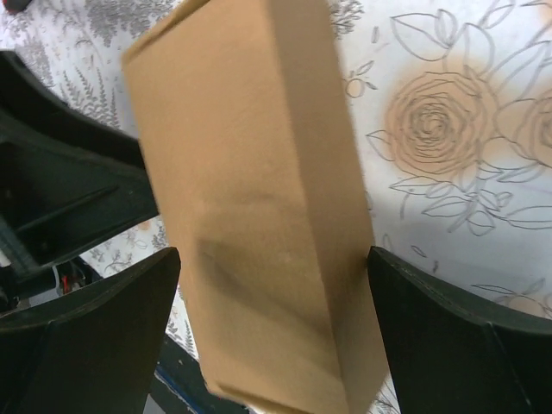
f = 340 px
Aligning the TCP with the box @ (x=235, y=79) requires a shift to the left.
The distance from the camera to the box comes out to five inches.
